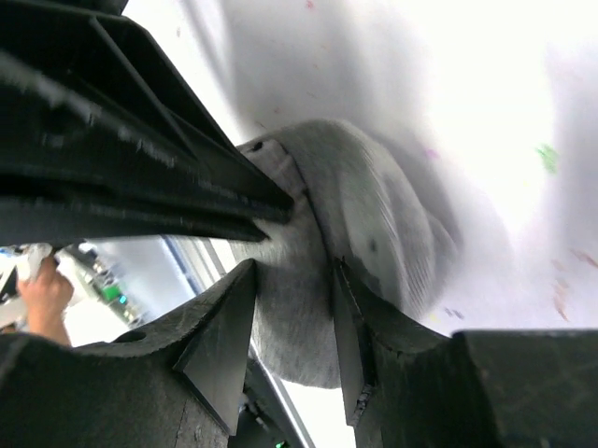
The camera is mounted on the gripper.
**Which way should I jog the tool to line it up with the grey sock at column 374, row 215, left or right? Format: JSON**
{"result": "right"}

